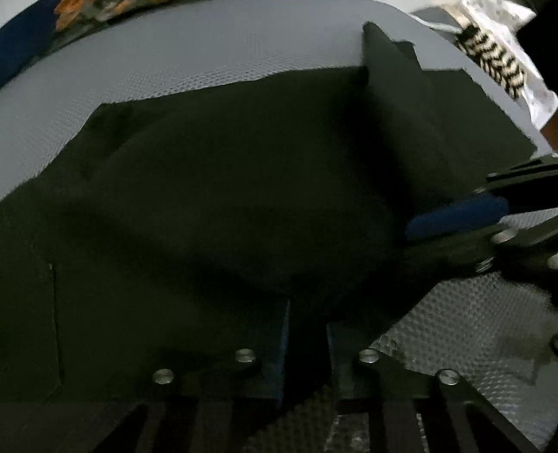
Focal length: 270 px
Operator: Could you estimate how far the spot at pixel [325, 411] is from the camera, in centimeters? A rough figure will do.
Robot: The depth is 11cm.
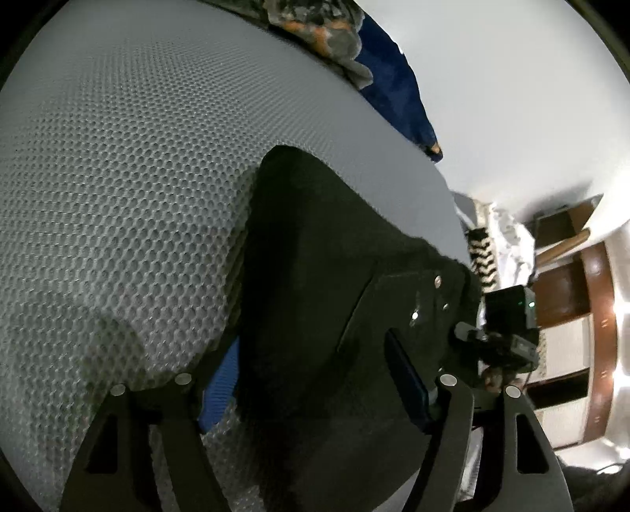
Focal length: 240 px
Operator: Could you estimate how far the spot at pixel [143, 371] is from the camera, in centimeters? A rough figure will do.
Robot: The depth is 8cm.
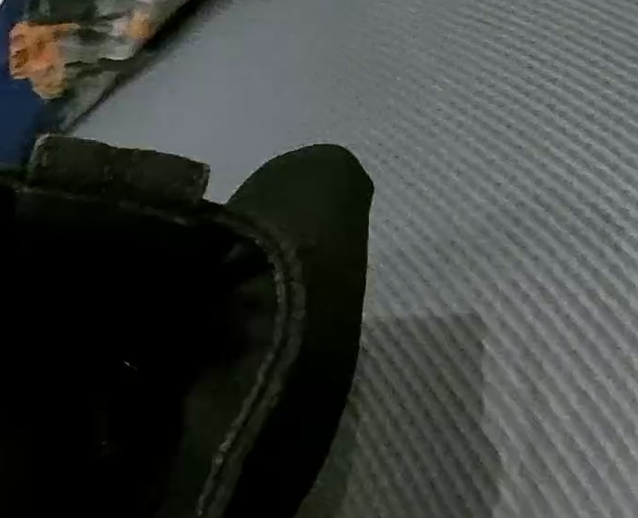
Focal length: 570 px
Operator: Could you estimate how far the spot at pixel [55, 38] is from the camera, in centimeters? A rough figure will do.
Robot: The depth is 39cm.
